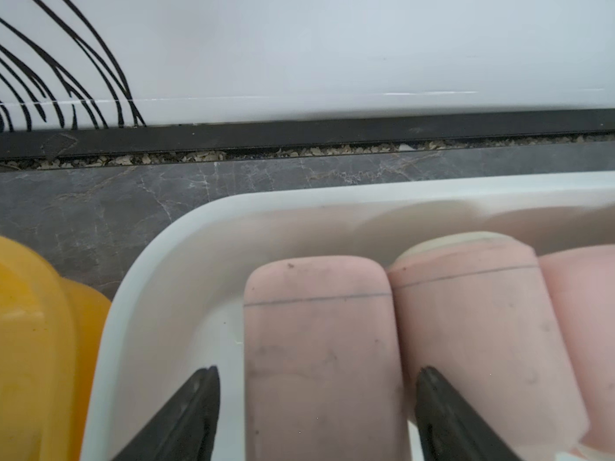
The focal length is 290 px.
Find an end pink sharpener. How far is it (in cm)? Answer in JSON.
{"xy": [318, 317], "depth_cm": 9.6}
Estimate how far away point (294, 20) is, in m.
0.170
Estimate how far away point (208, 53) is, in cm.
18.4
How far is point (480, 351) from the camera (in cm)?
9.0
